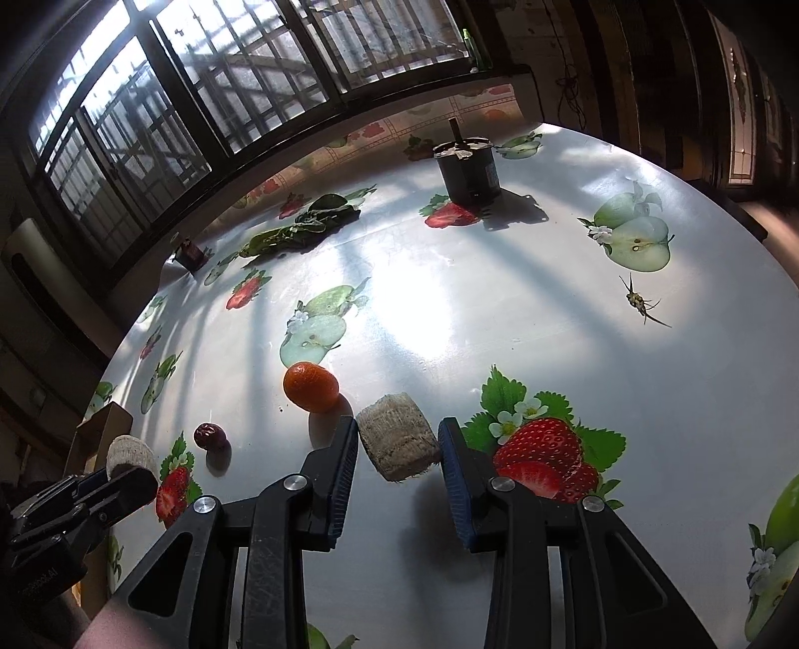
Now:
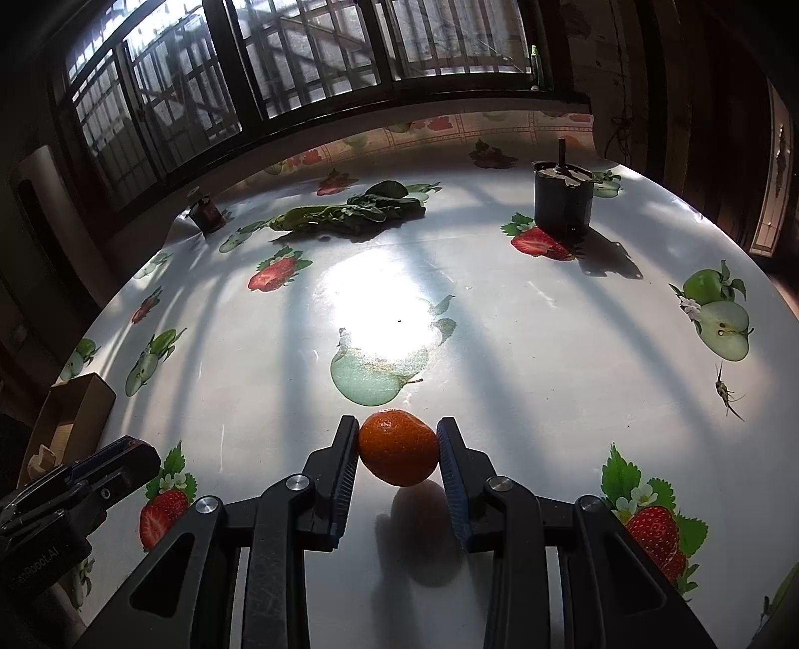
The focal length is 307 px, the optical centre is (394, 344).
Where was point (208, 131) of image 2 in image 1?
[181, 176]
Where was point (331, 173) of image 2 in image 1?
[289, 196]
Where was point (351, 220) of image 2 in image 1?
[299, 236]
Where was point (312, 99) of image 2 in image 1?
[270, 127]
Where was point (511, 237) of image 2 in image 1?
[425, 217]
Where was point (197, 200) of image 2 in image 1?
[179, 244]
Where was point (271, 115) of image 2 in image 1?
[235, 150]
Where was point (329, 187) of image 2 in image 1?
[288, 210]
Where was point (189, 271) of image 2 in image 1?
[181, 306]
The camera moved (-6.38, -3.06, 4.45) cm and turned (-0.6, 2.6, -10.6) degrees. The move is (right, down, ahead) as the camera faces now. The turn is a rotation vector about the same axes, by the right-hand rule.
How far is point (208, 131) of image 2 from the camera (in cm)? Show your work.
Match in image 1: (181, 176)
Lens distortion: too large to triangulate
Estimated depth ≈ 101.5 cm
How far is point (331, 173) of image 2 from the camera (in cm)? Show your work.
Match in image 1: (289, 196)
Lens distortion: too large to triangulate
Estimated depth ≈ 49.3 cm
